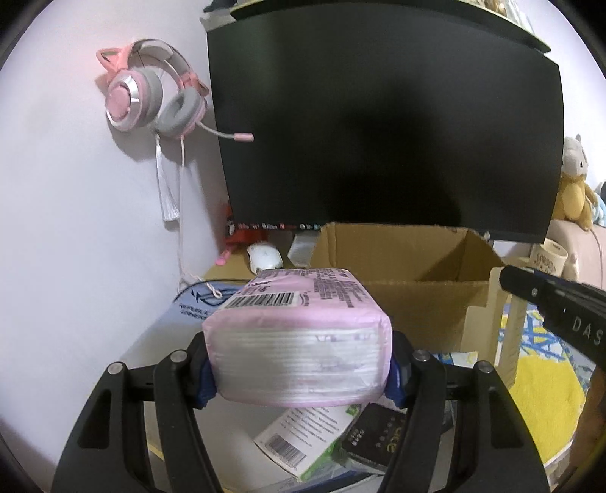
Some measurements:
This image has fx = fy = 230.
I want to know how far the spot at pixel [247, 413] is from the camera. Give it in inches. Somewhere near 7.5 in.
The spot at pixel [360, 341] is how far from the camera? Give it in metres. Maybe 0.072 m.
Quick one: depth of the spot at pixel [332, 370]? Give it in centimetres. Estimated at 7.2 cm.
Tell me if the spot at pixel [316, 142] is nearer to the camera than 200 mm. no
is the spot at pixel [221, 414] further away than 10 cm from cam yes
